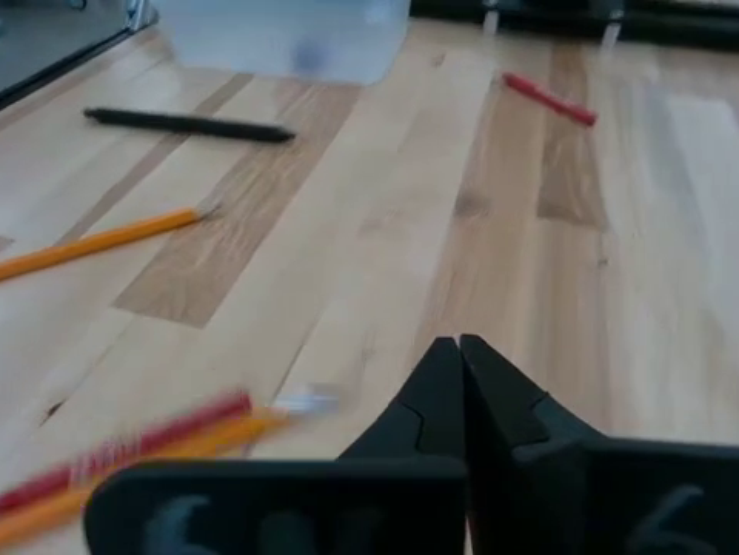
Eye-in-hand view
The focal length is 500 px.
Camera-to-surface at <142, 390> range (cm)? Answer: 19.8 cm
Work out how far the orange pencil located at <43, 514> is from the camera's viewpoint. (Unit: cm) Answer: 16.5 cm
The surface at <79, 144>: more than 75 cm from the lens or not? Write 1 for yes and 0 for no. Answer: 0
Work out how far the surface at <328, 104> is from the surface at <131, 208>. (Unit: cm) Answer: 15.7 cm
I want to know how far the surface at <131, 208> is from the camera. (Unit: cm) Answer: 27.8 cm
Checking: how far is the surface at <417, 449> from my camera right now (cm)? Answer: 6.0 cm
